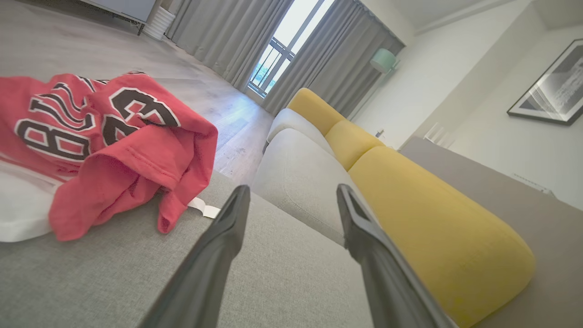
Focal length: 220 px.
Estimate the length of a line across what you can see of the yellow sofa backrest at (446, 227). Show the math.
Actual size ≈ 105.0 cm
Endpoints: (385, 146), (505, 303)
Size in the image = √((505 − 385)² + (303 − 146)²) = 198 px
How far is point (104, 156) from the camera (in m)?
0.173
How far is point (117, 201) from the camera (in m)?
0.197
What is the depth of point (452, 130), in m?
1.852
